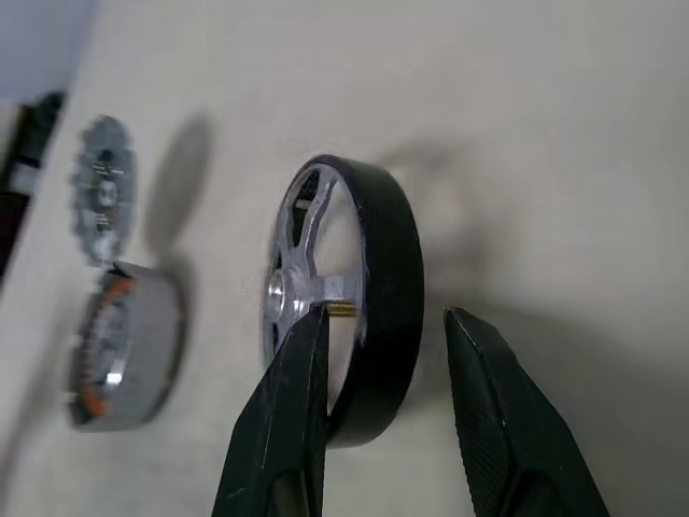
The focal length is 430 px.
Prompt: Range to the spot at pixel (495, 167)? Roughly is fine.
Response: approx. 11 cm

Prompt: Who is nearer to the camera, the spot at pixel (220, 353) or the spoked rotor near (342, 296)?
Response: the spoked rotor near (342, 296)

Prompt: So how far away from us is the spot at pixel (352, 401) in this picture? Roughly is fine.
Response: approx. 8 cm

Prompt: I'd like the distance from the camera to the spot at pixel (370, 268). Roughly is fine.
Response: approx. 8 cm

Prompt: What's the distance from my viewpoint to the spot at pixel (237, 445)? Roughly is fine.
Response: approx. 6 cm

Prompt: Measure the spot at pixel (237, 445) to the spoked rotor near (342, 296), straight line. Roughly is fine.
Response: approx. 5 cm

